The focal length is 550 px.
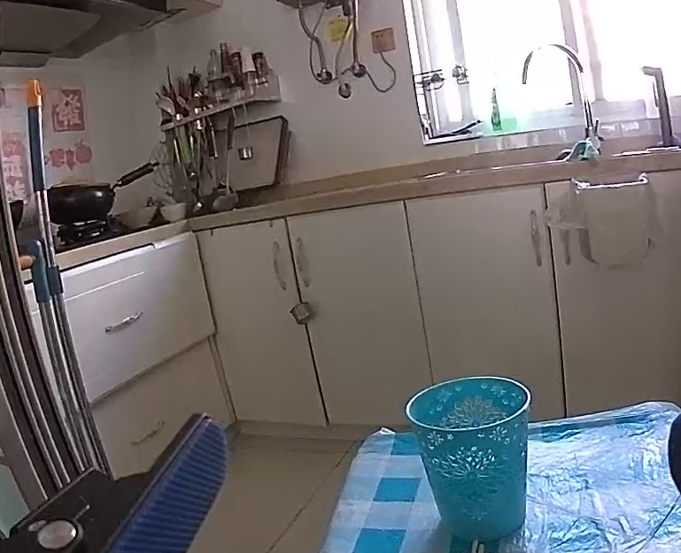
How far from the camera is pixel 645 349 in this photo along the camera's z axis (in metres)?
1.250

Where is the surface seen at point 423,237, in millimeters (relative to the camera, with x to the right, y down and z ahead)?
(221, -104, 1441)

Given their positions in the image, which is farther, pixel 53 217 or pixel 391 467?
pixel 53 217

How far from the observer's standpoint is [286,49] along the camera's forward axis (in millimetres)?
2050

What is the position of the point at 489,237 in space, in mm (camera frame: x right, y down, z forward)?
(382, -101, 1367)

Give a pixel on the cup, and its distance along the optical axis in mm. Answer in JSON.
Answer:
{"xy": [473, 456], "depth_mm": 517}

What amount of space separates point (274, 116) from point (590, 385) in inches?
60.88

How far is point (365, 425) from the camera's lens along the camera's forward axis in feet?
5.472

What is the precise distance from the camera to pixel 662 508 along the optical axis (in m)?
0.497

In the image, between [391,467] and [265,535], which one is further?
[265,535]

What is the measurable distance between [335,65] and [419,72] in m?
0.331

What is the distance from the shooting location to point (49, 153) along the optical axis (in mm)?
1813

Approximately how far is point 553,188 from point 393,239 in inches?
17.81

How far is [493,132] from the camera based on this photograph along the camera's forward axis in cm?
185.5

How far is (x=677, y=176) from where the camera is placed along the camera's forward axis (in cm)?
112.5

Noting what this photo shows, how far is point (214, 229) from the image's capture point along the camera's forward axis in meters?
1.711

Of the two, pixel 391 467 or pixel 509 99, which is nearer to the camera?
pixel 391 467

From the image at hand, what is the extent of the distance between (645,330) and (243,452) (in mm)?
1319
